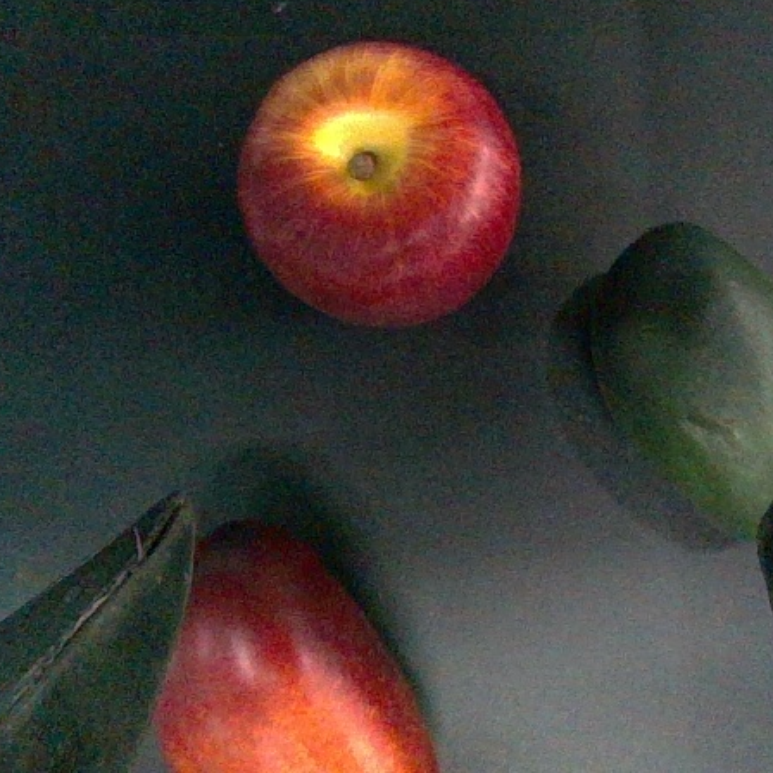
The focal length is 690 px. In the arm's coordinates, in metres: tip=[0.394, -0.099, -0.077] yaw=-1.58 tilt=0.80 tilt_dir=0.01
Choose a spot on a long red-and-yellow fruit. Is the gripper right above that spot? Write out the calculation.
Long red-and-yellow fruit: pixel (292, 663)
Going straight down, the gripper lands at: (446, 543)
Gap right in the picture: about -0.041 m
Gap up in the picture: about -0.032 m
Picture right, in the arm's axes = (cos(yaw), sin(yaw)) = (cos(-1.58), sin(-1.58)) = (-0.009, -1.000)
Picture up, in the arm's axes = (-sin(yaw), cos(yaw)) = (1.000, -0.009)
Move = gap right * picture right + gap up * picture up = -0.041 * (-0.009, -1.000) + (-0.032) * (1.000, -0.009) = (-0.032, 0.041) m
New position = tip + move = (0.394, -0.099) + (-0.032, 0.041) = (0.362, -0.058) m
Length of the move = sqrt((-0.032)^2 + 0.041^2) = 0.052 m
Lined up (within 0.02 m)? 0.052 >= 0.02, so no
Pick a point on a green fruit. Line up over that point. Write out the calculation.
Green fruit: pixel (704, 377)
Going straight down, the gripper lands at: (446, 543)
Gap right in the picture: about 0.069 m
Gap up in the picture: about 0.044 m
Picture right, in the arm's axes = (cos(yaw), sin(yaw)) = (cos(-1.58), sin(-1.58)) = (-0.009, -1.000)
Picture up, in the arm's axes = (-sin(yaw), cos(yaw)) = (1.000, -0.009)
Move = gap right * picture right + gap up * picture up = 0.069 * (-0.009, -1.000) + 0.044 * (1.000, -0.009) = (0.043, -0.069) m
New position = tip + move = (0.394, -0.099) + (0.043, -0.069) = (0.437, -0.168) m
Length of the move = sqrt(0.043^2 + (-0.069)^2) = 0.081 m
Already lined up (within 0.02 m)? 0.081 >= 0.02, so no
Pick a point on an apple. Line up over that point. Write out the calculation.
Apple: pixel (378, 180)
Going straight down, the gripper lands at: (446, 543)
Gap right in the picture: about -0.020 m
Gap up in the picture: about 0.087 m
Picture right, in the arm's axes = (cos(yaw), sin(yaw)) = (cos(-1.58), sin(-1.58)) = (-0.009, -1.000)
Picture up, in the arm's axes = (-sin(yaw), cos(yaw)) = (1.000, -0.009)
Move = gap right * picture right + gap up * picture up = -0.020 * (-0.009, -1.000) + 0.087 * (1.000, -0.009) = (0.087, 0.019) m
New position = tip + move = (0.394, -0.099) + (0.087, 0.019) = (0.481, -0.080) m
Length of the move = sqrt(0.087^2 + 0.019^2) = 0.089 m
Already lined up (within 0.02 m)? 0.089 >= 0.02, so no
